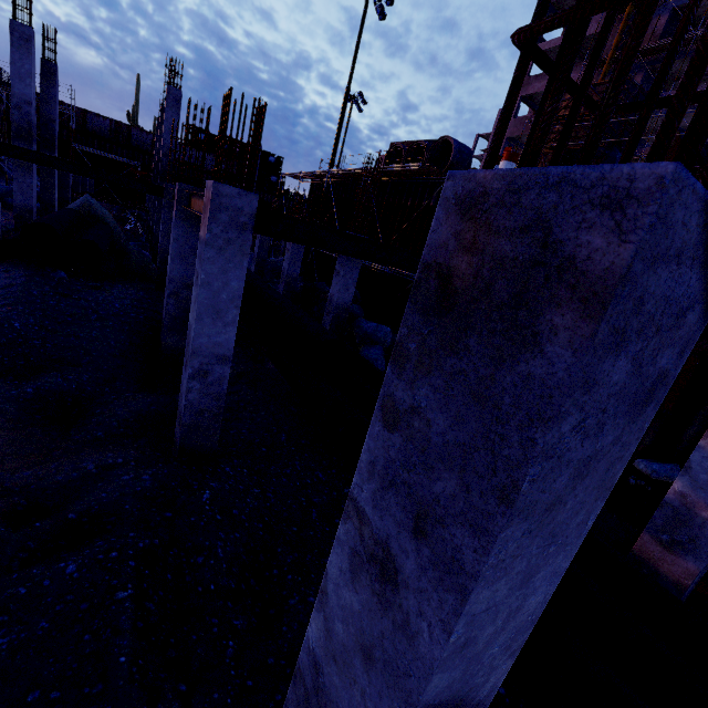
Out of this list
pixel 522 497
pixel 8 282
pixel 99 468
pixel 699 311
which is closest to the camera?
pixel 522 497

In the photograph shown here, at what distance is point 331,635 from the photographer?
1.53m

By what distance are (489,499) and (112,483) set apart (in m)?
5.41

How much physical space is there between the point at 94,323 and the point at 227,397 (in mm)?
4573

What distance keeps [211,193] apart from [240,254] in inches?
33.7

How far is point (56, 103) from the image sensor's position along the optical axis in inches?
688

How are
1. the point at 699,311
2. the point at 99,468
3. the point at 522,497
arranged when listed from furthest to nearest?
the point at 99,468, the point at 699,311, the point at 522,497

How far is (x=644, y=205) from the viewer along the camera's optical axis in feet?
2.23

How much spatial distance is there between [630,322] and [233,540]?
5351 millimetres

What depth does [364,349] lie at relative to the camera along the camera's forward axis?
11195 millimetres

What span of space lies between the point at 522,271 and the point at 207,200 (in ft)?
16.6

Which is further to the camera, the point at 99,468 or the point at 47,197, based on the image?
the point at 47,197

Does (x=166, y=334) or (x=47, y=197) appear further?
(x=47, y=197)

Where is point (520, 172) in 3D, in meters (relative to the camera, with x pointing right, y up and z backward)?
(0.43, 0.47, -0.91)

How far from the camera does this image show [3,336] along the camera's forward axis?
8172mm

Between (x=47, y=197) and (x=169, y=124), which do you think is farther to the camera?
(x=47, y=197)

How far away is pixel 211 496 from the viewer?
16.9 ft

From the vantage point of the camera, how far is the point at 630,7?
91.5ft

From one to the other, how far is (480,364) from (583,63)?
4443 cm

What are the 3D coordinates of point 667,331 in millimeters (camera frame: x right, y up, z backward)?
(812, 59, -917)

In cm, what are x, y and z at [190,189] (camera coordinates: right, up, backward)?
(-402, 405, -872)

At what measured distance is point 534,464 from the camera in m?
0.83

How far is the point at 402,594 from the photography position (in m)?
1.18
